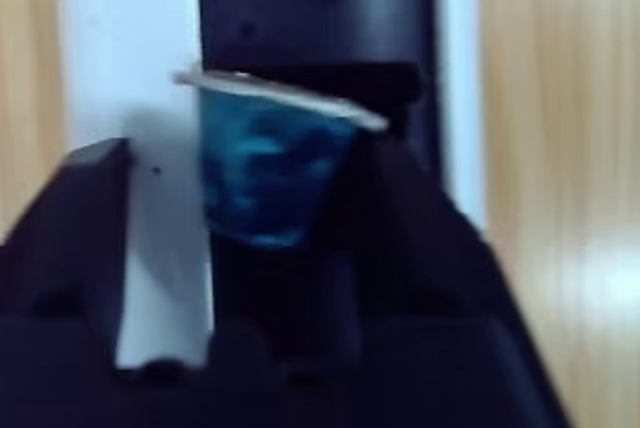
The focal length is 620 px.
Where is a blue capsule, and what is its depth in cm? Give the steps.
Position in the image: (263, 168)
Edge pixels: (245, 245), (284, 87)
Size in pixels = √((284 - 245)² + (245 - 87)²) = 163 px
True size ≈ 3.0 cm
Depth = focal length × true size / size in pixels = 620 × 3.0 / 163 = 11.4 cm
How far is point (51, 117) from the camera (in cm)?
31.4
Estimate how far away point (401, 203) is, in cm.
8.7
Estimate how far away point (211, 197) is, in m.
0.11
